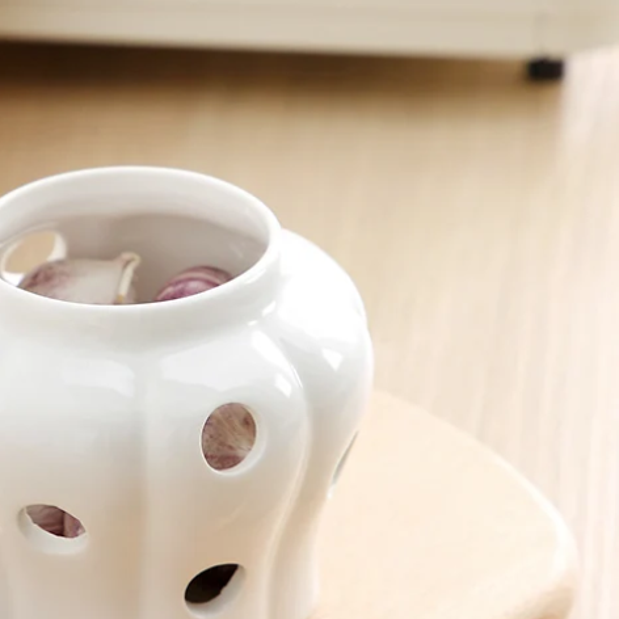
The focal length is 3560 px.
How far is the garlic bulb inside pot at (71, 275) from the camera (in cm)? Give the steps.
Opposite edges: (18, 285), (135, 272)
Real span ≈ 3.1 cm
Span in pixels = √((135 - 18)² + (285 - 272)²) = 118 px
Distance from the camera = focal length · real span / span in pixels = 3560 · 3.1 / 118 = 93.5 cm
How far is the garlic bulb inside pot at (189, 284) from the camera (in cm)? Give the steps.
Opposite edges: (155, 300), (230, 275)
Real span ≈ 2.0 cm
Span in pixels = √((230 - 155)² + (300 - 275)²) = 79 px
Distance from the camera = focal length · real span / span in pixels = 3560 · 2.0 / 79 = 90.1 cm
